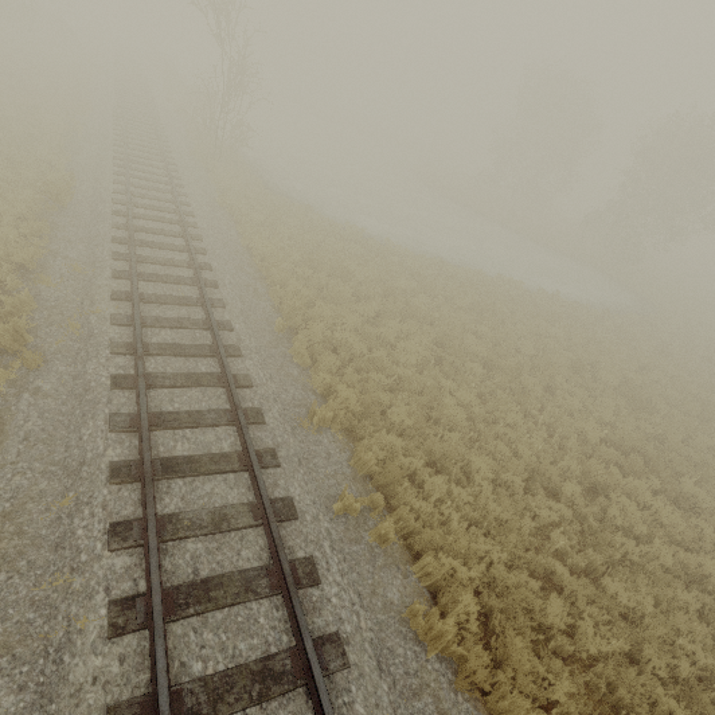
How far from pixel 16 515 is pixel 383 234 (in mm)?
20804

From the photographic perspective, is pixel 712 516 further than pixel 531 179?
No

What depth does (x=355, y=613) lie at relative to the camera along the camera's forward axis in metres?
5.62

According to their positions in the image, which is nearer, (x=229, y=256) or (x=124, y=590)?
(x=124, y=590)

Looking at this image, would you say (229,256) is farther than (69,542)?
Yes

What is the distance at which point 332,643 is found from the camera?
16.8 feet

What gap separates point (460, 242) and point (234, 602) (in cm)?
2610

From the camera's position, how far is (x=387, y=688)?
5065mm

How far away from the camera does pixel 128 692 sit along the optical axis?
13.7 feet

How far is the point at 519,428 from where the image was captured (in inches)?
448

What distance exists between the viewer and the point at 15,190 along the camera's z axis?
12616 millimetres

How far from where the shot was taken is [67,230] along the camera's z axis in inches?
449

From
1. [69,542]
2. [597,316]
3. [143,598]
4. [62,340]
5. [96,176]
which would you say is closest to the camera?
[143,598]

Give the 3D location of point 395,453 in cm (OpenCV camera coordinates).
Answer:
(78, 200, 903)

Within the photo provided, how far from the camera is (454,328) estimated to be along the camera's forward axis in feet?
47.6

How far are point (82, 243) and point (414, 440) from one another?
9.87 meters

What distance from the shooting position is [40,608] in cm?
457

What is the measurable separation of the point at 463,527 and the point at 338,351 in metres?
5.49

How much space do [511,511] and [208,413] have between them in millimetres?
5989

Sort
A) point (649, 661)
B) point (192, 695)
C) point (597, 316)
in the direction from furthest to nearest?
point (597, 316) > point (649, 661) > point (192, 695)
